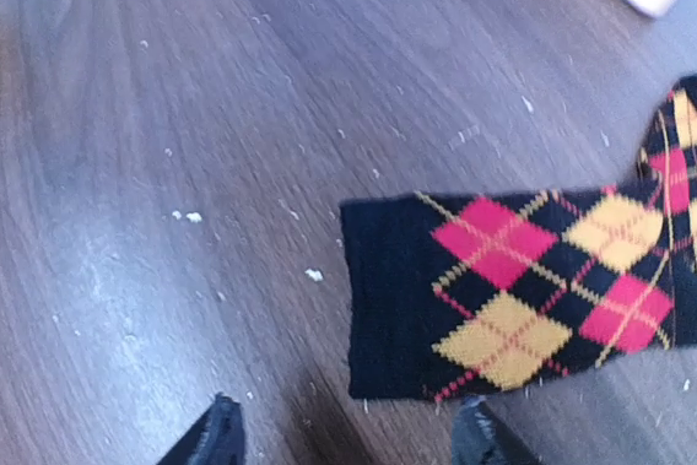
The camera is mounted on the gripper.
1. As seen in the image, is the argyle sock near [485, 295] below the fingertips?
no
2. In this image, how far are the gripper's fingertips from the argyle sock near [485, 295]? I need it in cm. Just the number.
7.1
